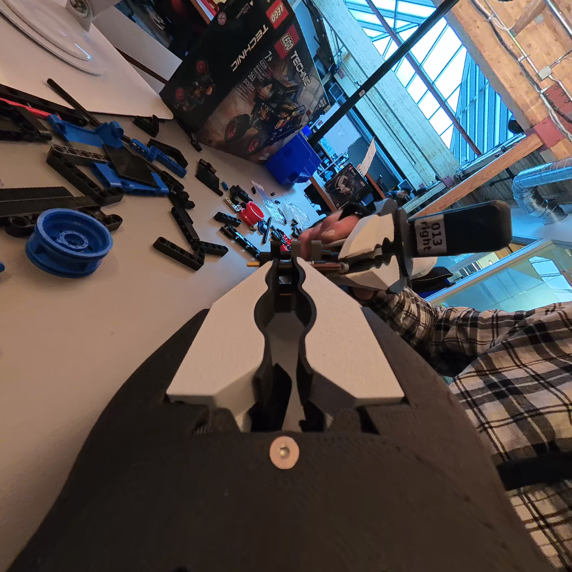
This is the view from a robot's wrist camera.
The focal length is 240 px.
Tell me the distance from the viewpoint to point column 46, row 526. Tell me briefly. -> About 1.7 inches from the camera.
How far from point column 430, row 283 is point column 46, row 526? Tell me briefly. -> Around 73.8 inches, point to point.
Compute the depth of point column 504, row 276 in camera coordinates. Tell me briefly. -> 157.0 inches.
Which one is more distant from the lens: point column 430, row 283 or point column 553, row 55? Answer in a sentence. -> Point column 553, row 55 sits farther back.
